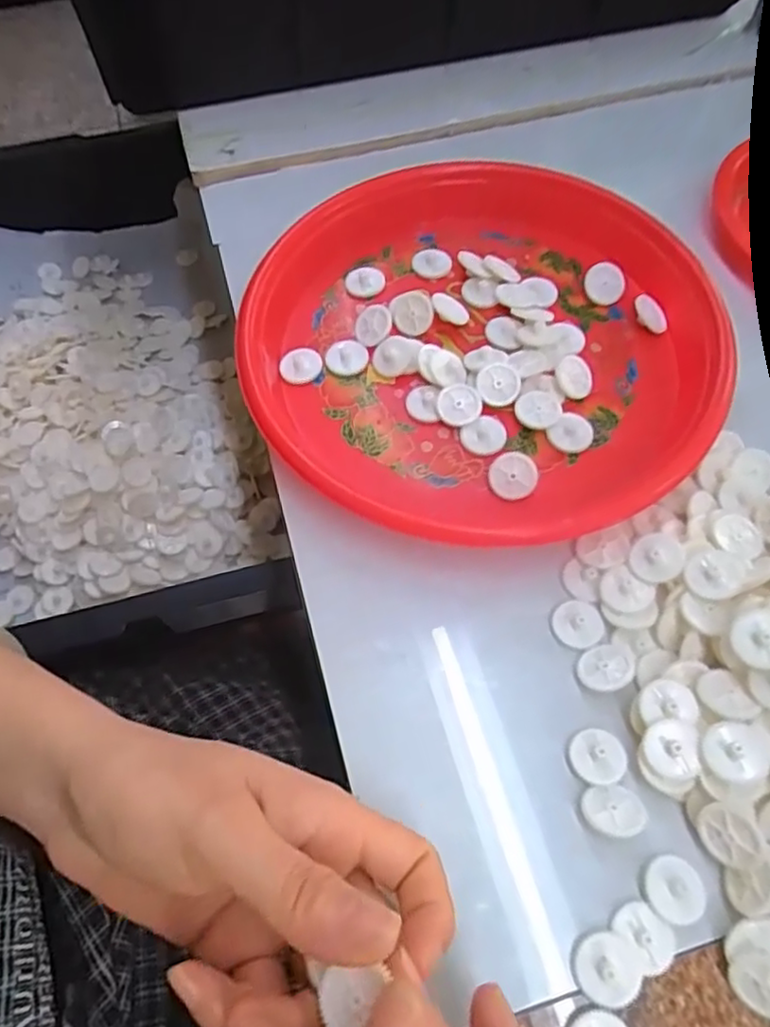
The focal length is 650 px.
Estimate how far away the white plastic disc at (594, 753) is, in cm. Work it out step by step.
Edges: (567, 756), (627, 756)
Real size ≈ 2.3 cm
Size in pixels = 627 − 567 = 60 px
Depth = focal length × real size ÷ size in pixels = 650 × 2.3 ÷ 60 = 24.9 cm
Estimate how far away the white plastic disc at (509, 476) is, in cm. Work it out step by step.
Edges: (487, 476), (538, 476)
Real size ≈ 2.4 cm
Size in pixels = 538 − 487 = 51 px
Depth = focal length × real size ÷ size in pixels = 650 × 2.4 ÷ 51 = 30.6 cm
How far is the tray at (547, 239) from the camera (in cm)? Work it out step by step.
Edges: (234, 353), (738, 353)
Real size ≈ 25.4 cm
Size in pixels = 738 − 234 = 504 px
Depth = focal length × real size ÷ size in pixels = 650 × 25.4 ÷ 504 = 32.8 cm
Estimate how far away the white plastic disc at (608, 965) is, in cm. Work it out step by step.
Edges: (608, 930), (608, 1009)
Real size ≈ 2.7 cm
Size in pixels = 1009 − 930 = 79 px
Depth = focal length × real size ÷ size in pixels = 650 × 2.7 ÷ 79 = 22.2 cm
